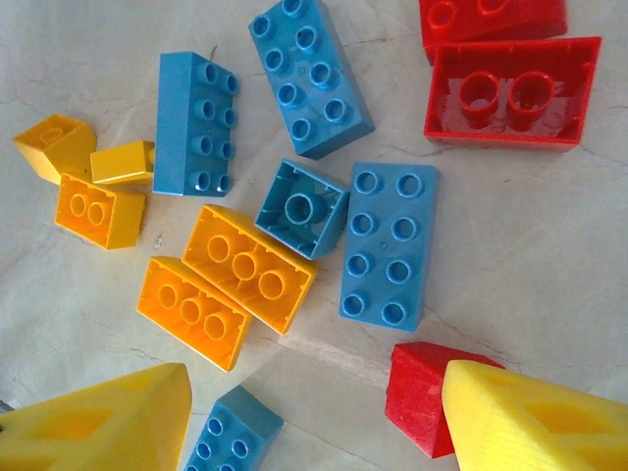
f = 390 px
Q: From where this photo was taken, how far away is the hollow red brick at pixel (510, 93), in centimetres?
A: around 12.5 centimetres
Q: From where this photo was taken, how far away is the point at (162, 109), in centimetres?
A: around 17.6 centimetres
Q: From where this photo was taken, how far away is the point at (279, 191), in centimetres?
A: around 16.7 centimetres
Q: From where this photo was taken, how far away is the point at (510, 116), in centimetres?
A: around 13.4 centimetres
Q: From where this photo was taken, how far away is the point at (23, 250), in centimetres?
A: around 28.2 centimetres
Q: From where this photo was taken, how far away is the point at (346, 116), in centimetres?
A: around 15.0 centimetres
